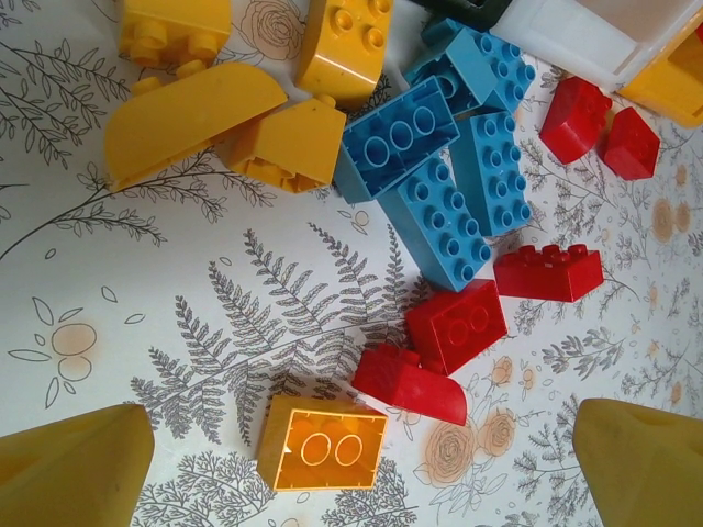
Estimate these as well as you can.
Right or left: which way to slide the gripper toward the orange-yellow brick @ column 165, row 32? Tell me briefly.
Looks like left.
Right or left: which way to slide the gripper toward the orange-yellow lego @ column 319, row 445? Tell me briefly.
Looks like left.
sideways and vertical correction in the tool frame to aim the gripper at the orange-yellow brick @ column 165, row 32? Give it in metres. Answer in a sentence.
Move 0.062 metres to the left and 0.079 metres up.
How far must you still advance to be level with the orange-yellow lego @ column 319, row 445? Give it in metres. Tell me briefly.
Estimated 0.055 metres.
